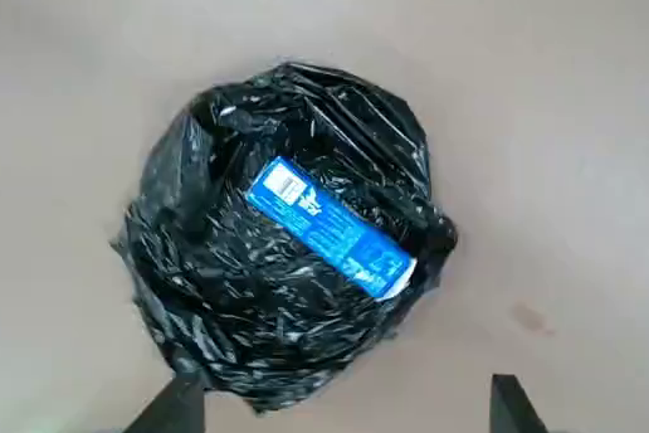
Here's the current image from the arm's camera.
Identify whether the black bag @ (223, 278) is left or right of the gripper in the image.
The side of the gripper that the black bag @ (223, 278) is on is the left.
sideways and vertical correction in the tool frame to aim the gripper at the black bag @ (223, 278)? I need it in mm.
Aligning the claw with the black bag @ (223, 278) in the end effector's frame takes 175 mm left and 65 mm down.
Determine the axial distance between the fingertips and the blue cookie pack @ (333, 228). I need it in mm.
Moving straight along its axis, the tool tip reaches the level of the blue cookie pack @ (333, 228) after 336 mm.
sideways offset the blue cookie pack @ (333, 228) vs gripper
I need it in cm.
Measured sideways from the fingers, the position of the blue cookie pack @ (333, 228) is 3.9 cm left.
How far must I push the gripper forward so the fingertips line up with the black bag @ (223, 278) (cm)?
Moving straight along its axis, the tool tip reaches the level of the black bag @ (223, 278) after 40.0 cm.
